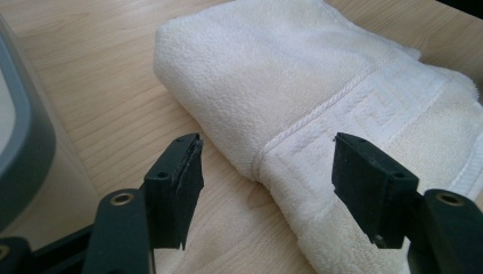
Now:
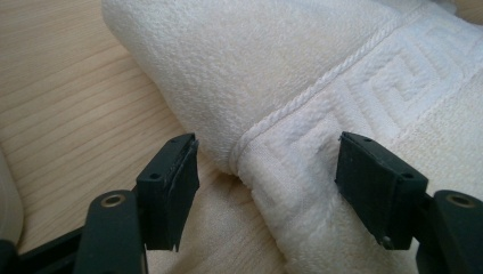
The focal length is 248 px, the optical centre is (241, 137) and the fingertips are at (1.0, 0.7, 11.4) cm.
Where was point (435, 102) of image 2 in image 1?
[401, 126]
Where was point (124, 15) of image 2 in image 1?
[172, 69]
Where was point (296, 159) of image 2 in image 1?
[298, 164]
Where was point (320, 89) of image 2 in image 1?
[315, 117]
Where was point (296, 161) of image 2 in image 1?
[299, 166]
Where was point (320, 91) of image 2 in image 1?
[315, 119]
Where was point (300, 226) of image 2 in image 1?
[302, 214]
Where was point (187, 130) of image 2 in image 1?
[220, 149]
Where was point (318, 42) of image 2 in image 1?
[311, 86]
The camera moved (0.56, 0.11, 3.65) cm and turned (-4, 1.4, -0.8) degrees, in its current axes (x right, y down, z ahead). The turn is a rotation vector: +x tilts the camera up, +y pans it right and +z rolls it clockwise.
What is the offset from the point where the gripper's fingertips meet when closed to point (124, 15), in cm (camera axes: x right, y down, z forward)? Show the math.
Same point in image 1: (172, 69)
Lens distortion: small
Without the rotation = (172, 69) rotated by (4, -1.4, 0.8) degrees = (165, 48)
Shift in x = 165 - 124 = 41 px
Pixels from centre = 165 - 241 = -76 px
Depth = (focal length * move right - pixels from centre * move ahead) / shift = (248 * 0.56 - (-76) * 3.65) / 41 = (138.88 - (-277.4)) / 41 = 416.28 / 41 = 10.2 cm
Right of the camera = (x - centre x) * depth / focal length = (124 - 241) * 10.2 / 248 = -4.8 cm
Down from the camera = (y - centre y) * depth / focal length = (15 - 137) * 10.2 / 248 = -5.0 cm
From the fingertips = (right, down, depth) - fingertips = (-4.8, -5.0, 10.2) - (1.0, 0.7, 11.4) = (-5.8, -5.7, -1.2) cm
Is that point where the fingertips would close? no
